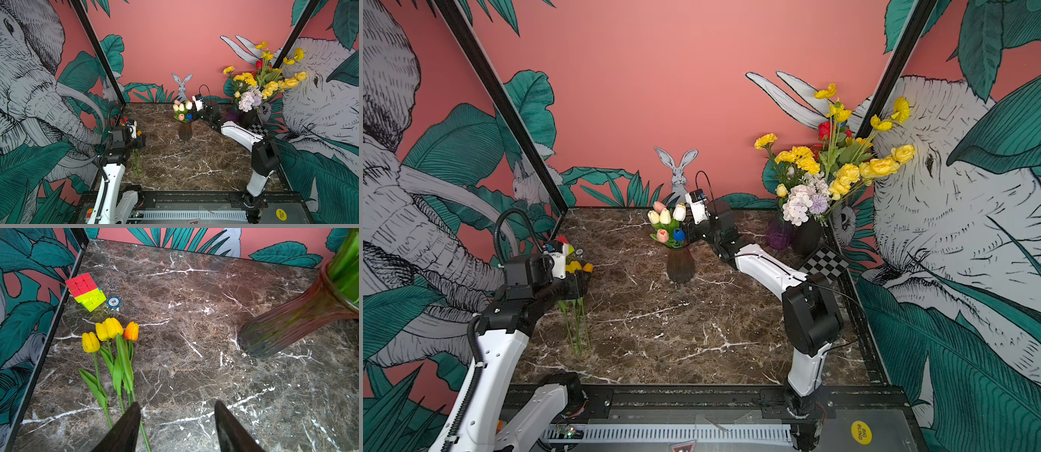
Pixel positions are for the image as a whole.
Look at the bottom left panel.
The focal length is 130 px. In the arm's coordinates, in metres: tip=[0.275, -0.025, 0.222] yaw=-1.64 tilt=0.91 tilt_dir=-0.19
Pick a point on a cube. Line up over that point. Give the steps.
Cube: pixel (85, 290)
Going straight down, the gripper lands at: (162, 401)
Gap right in the picture ≈ -0.193 m
Gap up in the picture ≈ 0.225 m
Picture right, in the arm's axes = (cos(yaw), sin(yaw)) = (cos(-1.64), sin(-1.64)) = (-0.069, -0.998)
Picture up, in the arm's axes = (-sin(yaw), cos(yaw)) = (0.998, -0.069)
Move = gap right × picture right + gap up × picture up = -0.193 × (-0.069, -0.998) + 0.225 × (0.998, -0.069) = (0.238, 0.177) m
Goal = tip + move = (0.275, -0.025) + (0.238, 0.177) = (0.513, 0.152) m
Distance to move = √(0.238² + 0.177²) = 0.297 m
Lined up already (within 0.02 m)? 0.297 ≥ 0.02, so no
